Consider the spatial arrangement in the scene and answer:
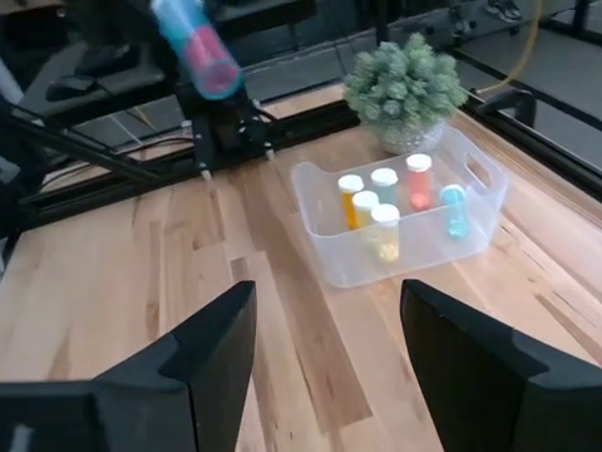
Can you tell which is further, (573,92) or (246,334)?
(573,92)

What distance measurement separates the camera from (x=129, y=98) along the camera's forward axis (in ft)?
2.95

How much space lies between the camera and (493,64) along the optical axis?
2671 mm

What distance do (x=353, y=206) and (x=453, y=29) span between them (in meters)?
3.23

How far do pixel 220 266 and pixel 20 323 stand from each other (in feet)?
0.80

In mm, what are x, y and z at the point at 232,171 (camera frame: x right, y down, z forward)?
(-107, -85, 636)

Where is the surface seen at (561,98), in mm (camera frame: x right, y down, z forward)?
(1411, -690, 2198)

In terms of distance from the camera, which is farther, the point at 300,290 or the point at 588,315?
the point at 300,290

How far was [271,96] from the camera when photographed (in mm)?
2946

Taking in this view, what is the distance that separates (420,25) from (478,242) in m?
3.43

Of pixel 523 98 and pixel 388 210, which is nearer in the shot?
pixel 388 210

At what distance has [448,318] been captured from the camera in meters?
0.08

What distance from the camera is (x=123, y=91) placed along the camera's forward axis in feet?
2.90

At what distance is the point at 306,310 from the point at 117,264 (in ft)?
0.88

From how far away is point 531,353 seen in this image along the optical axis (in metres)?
0.07

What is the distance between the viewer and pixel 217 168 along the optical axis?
637mm

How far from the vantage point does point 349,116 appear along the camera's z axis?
674 millimetres

